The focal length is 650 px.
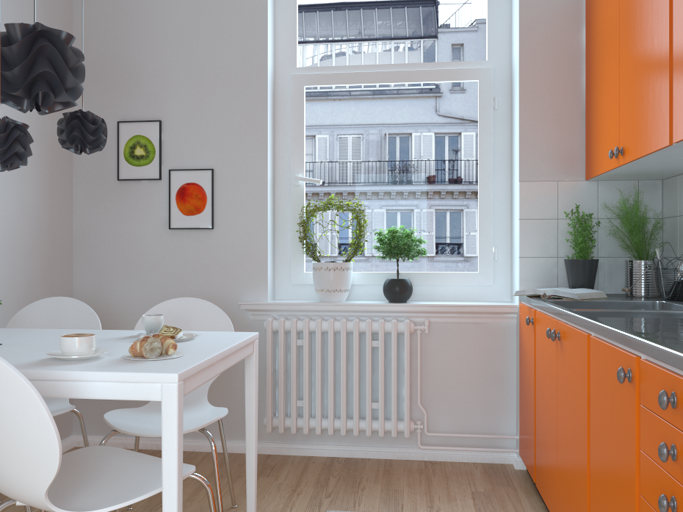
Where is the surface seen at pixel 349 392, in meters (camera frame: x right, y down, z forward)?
(0.04, 0.71, 3.40)

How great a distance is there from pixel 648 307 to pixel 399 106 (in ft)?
5.33

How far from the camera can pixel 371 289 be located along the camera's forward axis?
11.7ft

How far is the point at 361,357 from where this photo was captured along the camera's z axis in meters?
3.40

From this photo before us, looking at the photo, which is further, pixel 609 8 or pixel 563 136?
pixel 563 136

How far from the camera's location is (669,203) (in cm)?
307

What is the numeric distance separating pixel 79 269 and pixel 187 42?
1.37 metres

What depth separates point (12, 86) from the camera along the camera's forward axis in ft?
6.39

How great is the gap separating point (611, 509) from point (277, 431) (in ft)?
6.63

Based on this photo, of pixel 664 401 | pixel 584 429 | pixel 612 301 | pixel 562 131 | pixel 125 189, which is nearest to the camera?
pixel 664 401

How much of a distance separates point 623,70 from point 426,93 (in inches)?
44.7

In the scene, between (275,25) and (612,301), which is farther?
(275,25)

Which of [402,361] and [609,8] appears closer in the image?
[609,8]

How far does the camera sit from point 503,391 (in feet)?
10.9

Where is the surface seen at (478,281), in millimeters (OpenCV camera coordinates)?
(730, 137, 3486)

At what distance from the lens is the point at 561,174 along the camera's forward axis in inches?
126

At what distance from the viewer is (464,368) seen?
334 cm

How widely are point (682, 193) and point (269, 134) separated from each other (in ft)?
6.61

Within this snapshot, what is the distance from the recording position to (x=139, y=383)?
158cm

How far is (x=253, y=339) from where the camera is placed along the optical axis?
2.29m

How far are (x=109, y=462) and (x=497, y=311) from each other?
6.68 feet

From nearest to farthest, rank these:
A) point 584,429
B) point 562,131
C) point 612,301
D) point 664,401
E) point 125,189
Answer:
point 664,401
point 584,429
point 612,301
point 562,131
point 125,189

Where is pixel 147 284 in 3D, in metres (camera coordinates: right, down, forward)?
(-1.05, 0.16, 3.52)
